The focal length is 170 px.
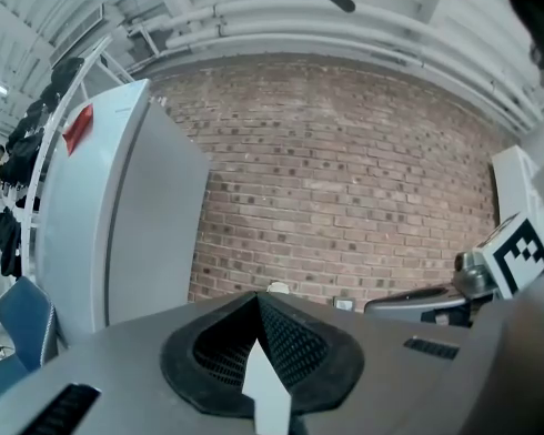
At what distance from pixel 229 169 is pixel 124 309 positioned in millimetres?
781

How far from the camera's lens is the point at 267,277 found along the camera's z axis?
2.619 ft

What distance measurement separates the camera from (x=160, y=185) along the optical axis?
1.527 ft

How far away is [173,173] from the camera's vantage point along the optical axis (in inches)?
20.68

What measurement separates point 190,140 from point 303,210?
0.608m

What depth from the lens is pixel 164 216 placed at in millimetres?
511

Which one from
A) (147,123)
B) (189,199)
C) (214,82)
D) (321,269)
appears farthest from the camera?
(214,82)

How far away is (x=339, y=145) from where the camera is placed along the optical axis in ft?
2.799

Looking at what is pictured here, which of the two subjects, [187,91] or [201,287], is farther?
[187,91]

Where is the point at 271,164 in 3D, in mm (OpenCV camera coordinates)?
(0, -280, 860)

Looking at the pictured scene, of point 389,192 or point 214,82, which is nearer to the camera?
point 389,192

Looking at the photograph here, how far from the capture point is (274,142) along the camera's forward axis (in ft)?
2.870

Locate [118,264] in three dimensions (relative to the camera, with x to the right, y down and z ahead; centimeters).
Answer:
(-39.9, 13.1, 32.5)

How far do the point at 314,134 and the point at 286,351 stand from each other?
98.0 cm

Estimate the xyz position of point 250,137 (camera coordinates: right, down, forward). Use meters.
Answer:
(-0.117, -0.462, 0.887)

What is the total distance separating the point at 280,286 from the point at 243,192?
49.5 cm

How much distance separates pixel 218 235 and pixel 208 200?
8.03 inches

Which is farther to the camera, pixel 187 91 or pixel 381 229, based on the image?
pixel 187 91

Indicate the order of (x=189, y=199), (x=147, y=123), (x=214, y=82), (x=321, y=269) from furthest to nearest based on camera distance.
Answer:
(x=214, y=82), (x=321, y=269), (x=189, y=199), (x=147, y=123)

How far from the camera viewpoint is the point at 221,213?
0.847 metres

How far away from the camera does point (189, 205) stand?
667mm

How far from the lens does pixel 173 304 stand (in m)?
0.608

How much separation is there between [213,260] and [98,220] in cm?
61.2
